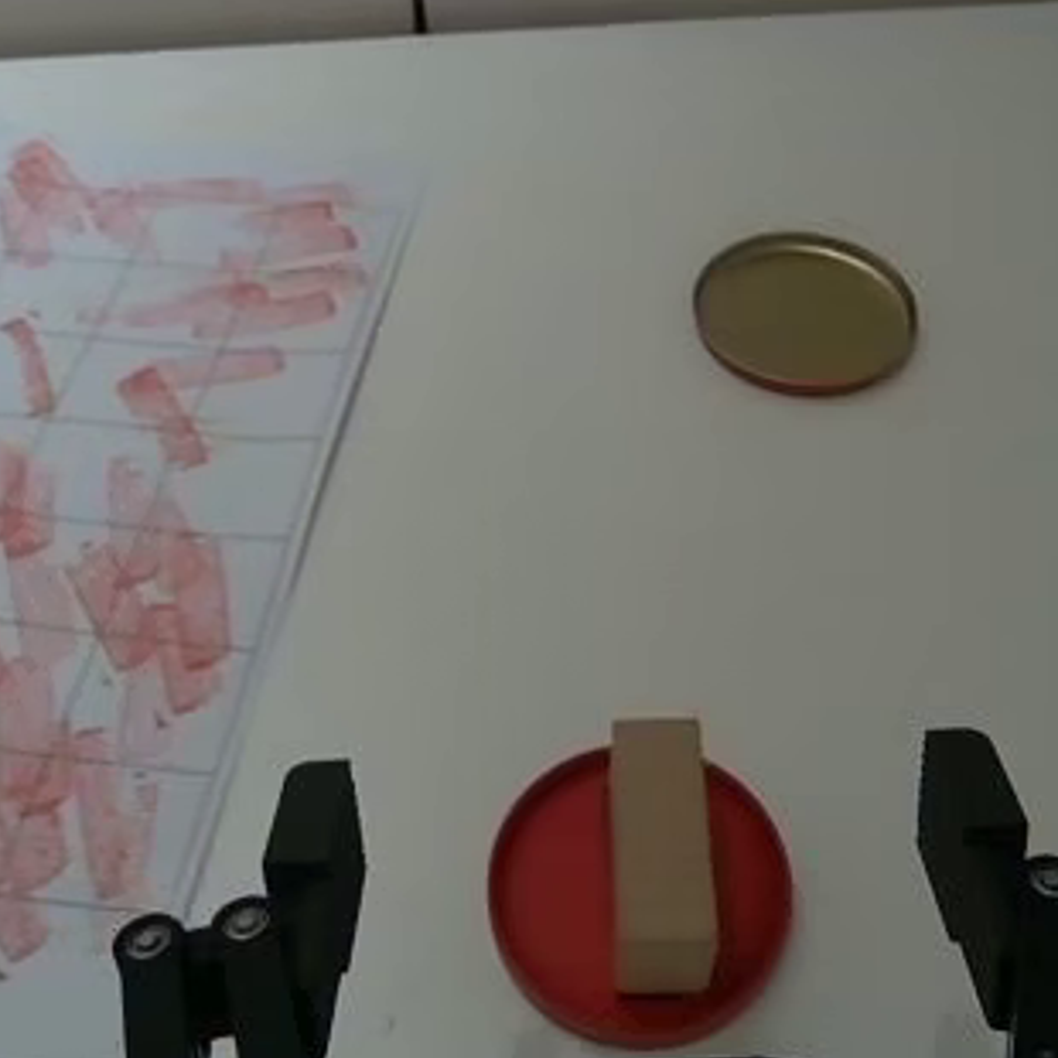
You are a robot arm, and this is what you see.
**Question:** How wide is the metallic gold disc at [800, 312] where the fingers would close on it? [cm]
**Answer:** 6.3 centimetres

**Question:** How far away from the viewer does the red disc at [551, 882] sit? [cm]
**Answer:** 27.7 centimetres

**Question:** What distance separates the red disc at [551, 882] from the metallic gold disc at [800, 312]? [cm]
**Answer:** 18.2 centimetres

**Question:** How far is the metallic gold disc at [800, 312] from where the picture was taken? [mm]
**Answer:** 387 millimetres

